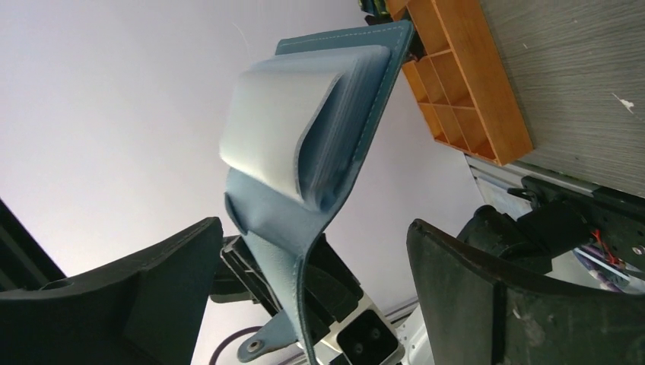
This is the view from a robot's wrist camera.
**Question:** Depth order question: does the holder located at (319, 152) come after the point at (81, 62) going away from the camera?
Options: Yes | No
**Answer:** No

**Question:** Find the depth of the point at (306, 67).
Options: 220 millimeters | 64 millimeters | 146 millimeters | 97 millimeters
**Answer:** 146 millimeters

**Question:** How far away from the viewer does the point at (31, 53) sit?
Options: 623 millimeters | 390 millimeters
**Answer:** 623 millimeters

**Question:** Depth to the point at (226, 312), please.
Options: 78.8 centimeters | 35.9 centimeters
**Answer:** 78.8 centimeters

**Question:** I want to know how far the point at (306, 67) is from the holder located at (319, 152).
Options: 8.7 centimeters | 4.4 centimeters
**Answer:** 4.4 centimeters

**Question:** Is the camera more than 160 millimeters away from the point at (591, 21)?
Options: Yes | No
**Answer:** Yes

